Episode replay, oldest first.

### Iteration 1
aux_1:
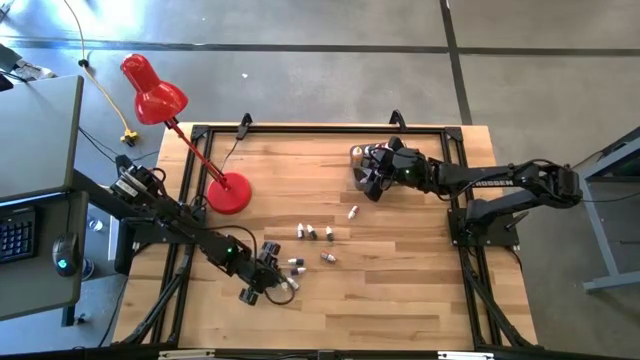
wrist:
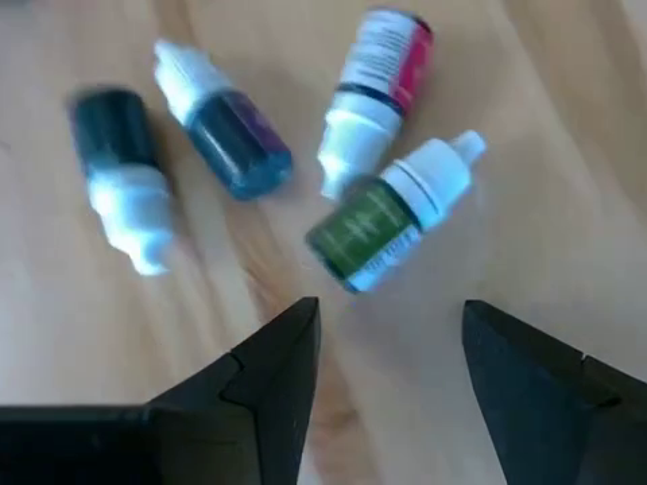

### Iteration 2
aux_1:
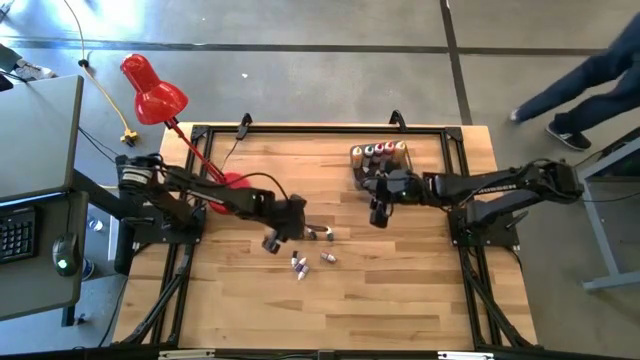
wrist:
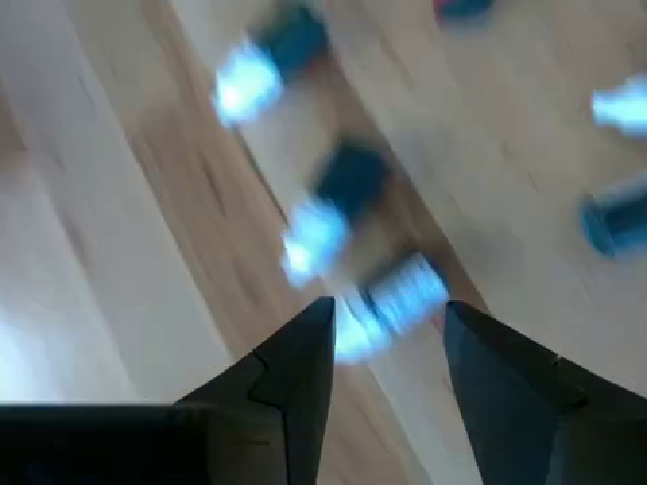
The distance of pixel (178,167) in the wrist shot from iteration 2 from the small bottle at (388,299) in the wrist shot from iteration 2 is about 10 cm.
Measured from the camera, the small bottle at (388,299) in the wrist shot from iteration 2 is 13 cm away.
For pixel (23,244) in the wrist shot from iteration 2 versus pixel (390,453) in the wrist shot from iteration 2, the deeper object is pixel (23,244) in the wrist shot from iteration 2.
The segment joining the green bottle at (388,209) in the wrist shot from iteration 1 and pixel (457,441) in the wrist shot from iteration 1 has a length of 6 cm.
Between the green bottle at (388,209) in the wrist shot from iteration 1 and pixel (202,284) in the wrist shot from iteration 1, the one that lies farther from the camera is pixel (202,284) in the wrist shot from iteration 1.
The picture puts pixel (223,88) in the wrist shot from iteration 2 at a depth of 16 cm.
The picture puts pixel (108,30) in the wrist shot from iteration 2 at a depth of 19 cm.
